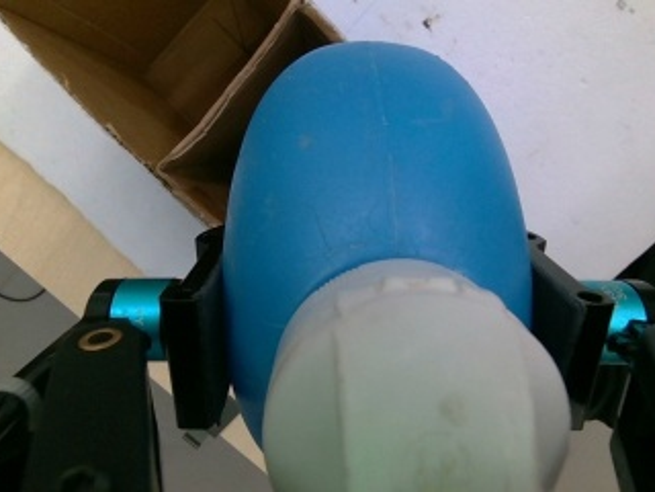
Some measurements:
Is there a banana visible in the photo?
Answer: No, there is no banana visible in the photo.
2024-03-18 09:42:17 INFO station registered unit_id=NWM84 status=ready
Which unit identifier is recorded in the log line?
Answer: The recorded unit identifier is NWM84.
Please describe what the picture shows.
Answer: The picture shows a blue, rounded container with a whitish cap held between the black jaws of a gripper, with an open cardboard box behind it on a pale surface.
Which one is closer up, the cap at (414, 400) or pixel (586, 70)?
Answer: cap at (414, 400)
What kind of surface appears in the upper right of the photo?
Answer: A plain, whitish surface with a few small dark marks appears there.
